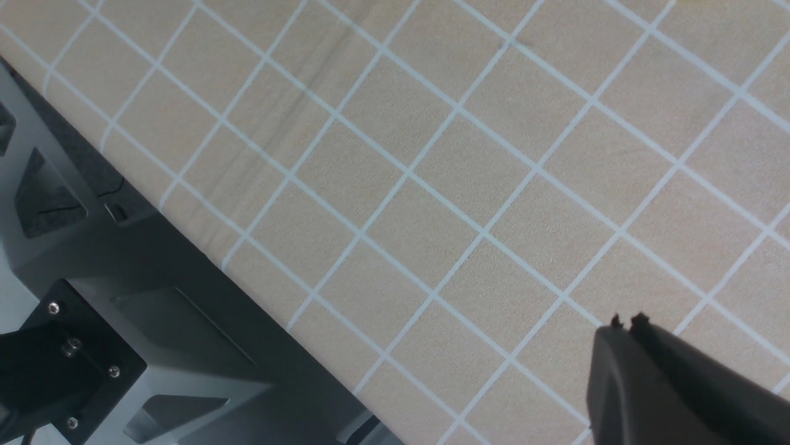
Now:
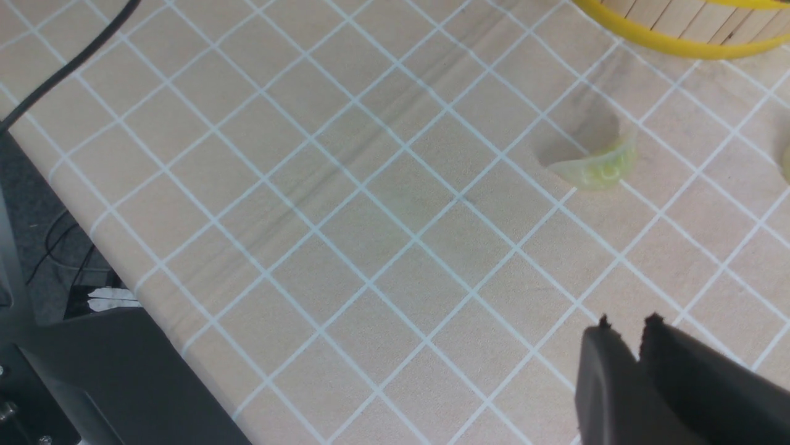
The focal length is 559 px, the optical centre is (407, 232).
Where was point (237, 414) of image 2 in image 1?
[289, 329]
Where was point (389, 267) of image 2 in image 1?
[429, 148]
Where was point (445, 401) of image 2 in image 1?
[513, 299]
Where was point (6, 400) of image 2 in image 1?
[69, 337]
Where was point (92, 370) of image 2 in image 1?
[179, 263]
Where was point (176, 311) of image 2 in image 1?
[205, 228]
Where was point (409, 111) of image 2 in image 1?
out of view
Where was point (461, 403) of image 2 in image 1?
[532, 300]
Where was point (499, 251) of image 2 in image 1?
[569, 109]
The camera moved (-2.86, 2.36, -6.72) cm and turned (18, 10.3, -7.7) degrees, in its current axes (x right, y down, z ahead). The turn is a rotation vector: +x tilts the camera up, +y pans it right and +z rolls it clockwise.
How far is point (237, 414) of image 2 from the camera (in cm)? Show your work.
Match in image 1: (289, 329)
Lens distortion: small
Corrected for the turn = (289, 329) rotated by (-18, -10.3, 7.7) degrees = (130, 512)
Disparity in x = 130 - 237 = -107 px
Pixels from centre = 130 - 407 = -277 px
Depth = (focal length * move right - pixels from centre * move ahead) / disparity = (559 * (-2.86) - (-277) * (-6.72)) / (-107) = (-1598.74 - 1861.44) / (-107) = -3460.18 / (-107) = 32.3 cm
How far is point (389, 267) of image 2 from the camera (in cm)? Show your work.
Match in image 1: (429, 148)
Lens distortion: small
Corrected for the turn = (429, 148) rotated by (-18, -10.3, 7.7) degrees = (327, 322)
Disparity in x = 327 - 389 = -62 px
Pixels from centre = 327 - 407 = -80 px
Depth = (focal length * move right - pixels from centre * move ahead) / disparity = (559 * (-2.86) - (-80) * (-6.72)) / (-62) = (-1598.74 - 537.6) / (-62) = -2136.34 / (-62) = 34.5 cm
